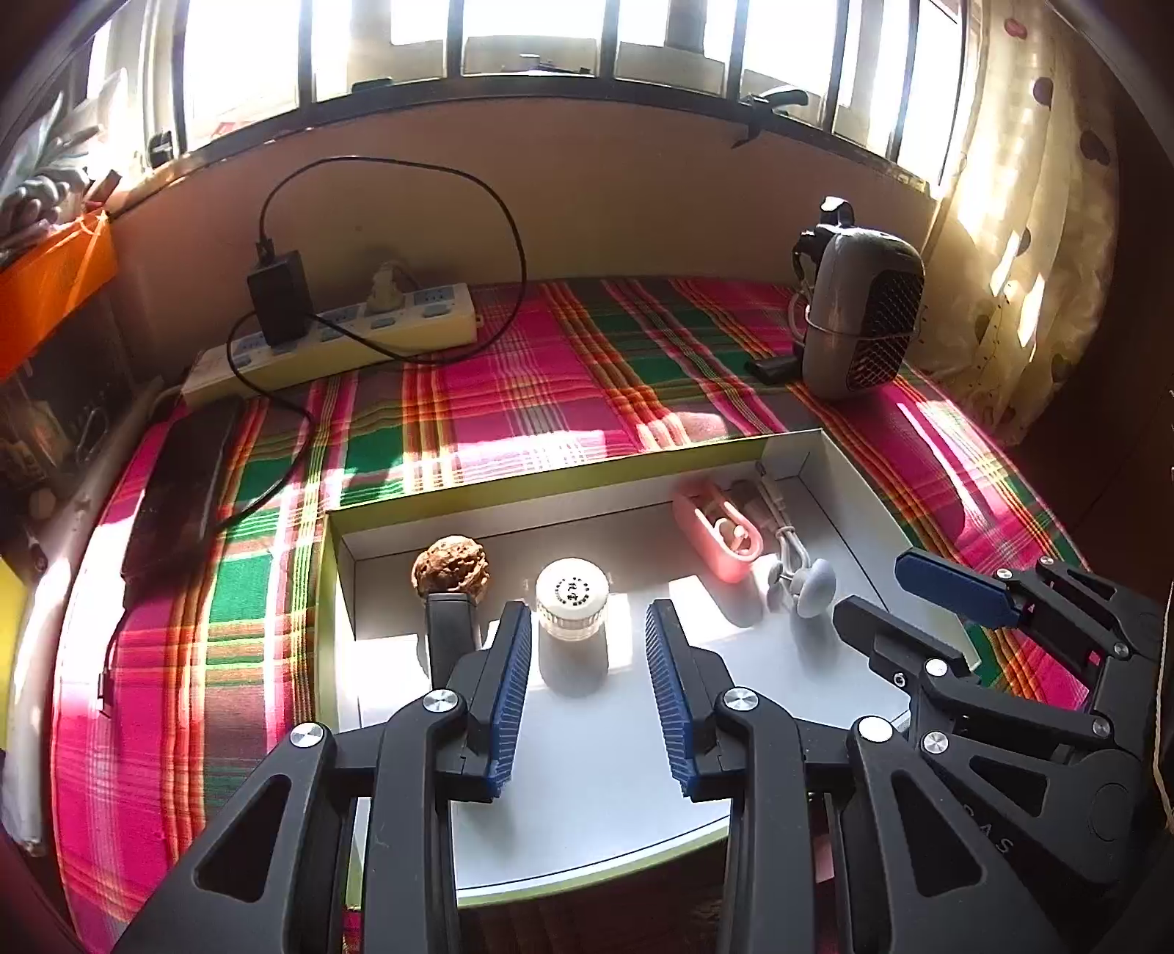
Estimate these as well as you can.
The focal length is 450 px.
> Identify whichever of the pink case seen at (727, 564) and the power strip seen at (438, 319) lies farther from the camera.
It would be the power strip.
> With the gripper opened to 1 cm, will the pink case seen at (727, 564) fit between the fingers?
No
